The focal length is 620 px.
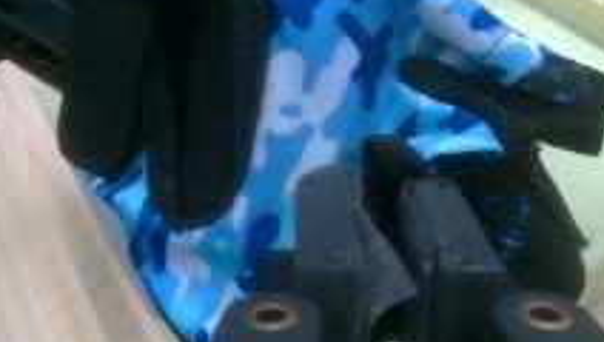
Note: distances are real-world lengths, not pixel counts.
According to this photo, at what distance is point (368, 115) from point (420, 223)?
45mm

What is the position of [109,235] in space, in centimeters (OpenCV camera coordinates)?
(-9.7, 3.2, 31.3)

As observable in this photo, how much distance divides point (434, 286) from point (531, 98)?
46 millimetres

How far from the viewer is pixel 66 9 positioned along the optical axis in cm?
14.4

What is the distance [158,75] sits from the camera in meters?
0.14

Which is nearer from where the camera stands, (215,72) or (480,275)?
(480,275)

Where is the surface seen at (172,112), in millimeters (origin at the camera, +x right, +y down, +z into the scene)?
(-29, -13, 139)

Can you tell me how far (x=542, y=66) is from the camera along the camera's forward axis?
103mm

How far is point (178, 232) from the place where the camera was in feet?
0.47

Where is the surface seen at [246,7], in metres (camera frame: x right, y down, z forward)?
(-0.011, -0.032, 0.122)

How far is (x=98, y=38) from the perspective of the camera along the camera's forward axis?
0.14 meters

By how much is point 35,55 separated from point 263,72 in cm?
6.3

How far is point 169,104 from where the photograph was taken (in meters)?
0.14

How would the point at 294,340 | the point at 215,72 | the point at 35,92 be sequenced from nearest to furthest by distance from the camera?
the point at 294,340, the point at 215,72, the point at 35,92

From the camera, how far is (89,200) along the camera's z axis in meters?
0.33

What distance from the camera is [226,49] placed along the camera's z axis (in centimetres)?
12.5

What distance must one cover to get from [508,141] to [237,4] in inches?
2.30

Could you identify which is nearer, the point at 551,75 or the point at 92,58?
the point at 551,75

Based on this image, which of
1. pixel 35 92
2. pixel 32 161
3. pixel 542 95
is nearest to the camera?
pixel 542 95

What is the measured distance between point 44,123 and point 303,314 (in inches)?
13.59

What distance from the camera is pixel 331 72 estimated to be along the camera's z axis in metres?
0.13

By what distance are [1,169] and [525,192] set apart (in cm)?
32.9

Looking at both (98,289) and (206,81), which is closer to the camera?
(206,81)
